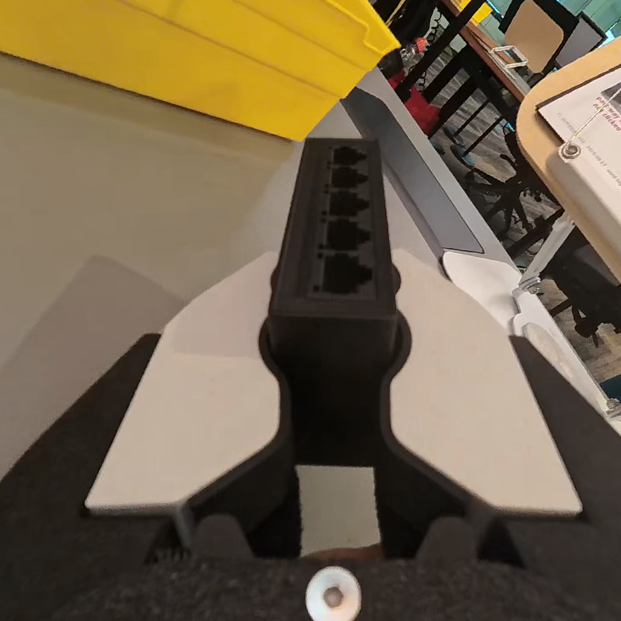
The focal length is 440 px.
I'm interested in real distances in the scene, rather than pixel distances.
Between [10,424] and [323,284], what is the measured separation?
0.113 m

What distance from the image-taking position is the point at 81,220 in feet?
0.641

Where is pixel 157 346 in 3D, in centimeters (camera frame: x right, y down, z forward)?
(-3.0, 0.7, 9.3)

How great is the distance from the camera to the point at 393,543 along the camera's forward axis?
176mm

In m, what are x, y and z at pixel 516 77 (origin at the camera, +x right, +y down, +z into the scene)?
(1.155, -1.297, 2.328)

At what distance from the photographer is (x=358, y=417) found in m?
0.096

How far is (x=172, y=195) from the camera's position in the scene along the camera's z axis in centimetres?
23.7

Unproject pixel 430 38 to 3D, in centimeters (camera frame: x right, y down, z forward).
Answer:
(85.0, -189.0, 294.0)

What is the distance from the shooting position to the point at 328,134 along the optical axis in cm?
40.0

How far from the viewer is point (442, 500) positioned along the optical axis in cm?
6.6

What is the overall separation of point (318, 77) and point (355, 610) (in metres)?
0.307

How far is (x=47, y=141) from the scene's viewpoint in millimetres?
208

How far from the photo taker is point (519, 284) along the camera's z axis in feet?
1.403

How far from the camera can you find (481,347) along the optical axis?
89 mm
